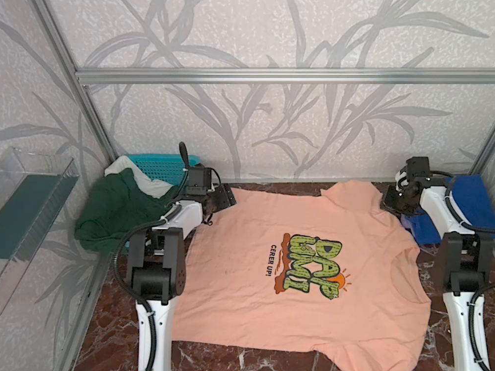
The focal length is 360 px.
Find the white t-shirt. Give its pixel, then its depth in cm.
(156, 188), 121.0 cm
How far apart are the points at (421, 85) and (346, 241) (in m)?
0.493
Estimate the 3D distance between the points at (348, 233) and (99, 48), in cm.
84.2
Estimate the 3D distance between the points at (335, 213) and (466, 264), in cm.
48.8
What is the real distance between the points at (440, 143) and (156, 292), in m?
0.980
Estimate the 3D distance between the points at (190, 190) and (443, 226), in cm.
60.4
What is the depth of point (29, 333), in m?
0.825
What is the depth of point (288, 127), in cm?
112.7
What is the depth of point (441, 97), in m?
1.058
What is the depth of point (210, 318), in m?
0.929
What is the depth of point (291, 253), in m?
1.054
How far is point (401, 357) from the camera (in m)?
0.860
